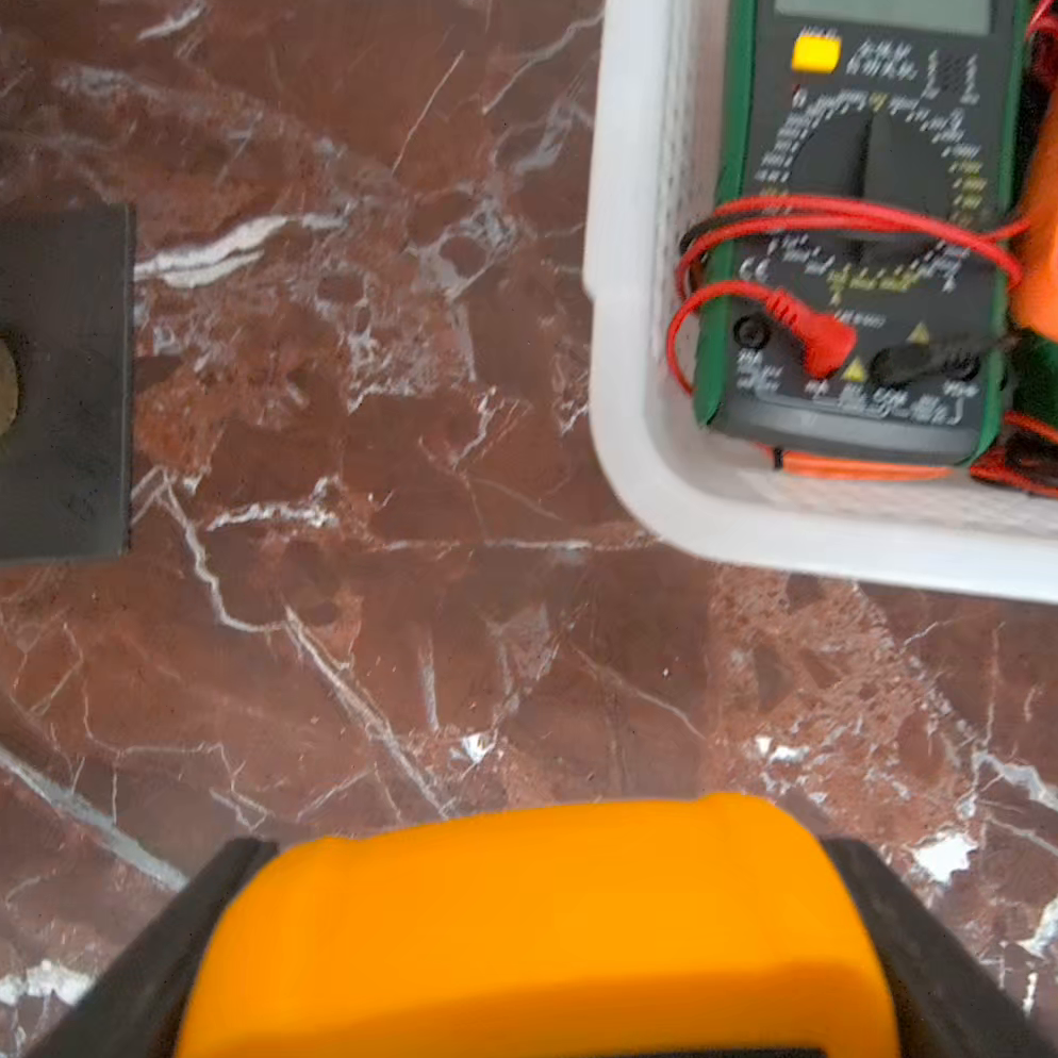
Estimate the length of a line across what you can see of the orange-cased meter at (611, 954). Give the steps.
Physical size: about 6.4 cm
Edge pixels: (205, 954), (877, 954)
Apparent size = 877 - 205 = 672 px
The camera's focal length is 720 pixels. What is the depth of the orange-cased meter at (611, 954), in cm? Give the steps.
Depth = focal length * physical size / apparent size = 720 * 6.4 / 672 = 6.9 cm
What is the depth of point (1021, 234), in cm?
21.0
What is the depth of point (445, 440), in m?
0.292
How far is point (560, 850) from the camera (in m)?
0.075
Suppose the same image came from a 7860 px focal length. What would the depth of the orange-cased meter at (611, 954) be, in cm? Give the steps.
Depth = focal length * physical size / apparent size = 7860 * 6.4 / 672 = 74.9 cm
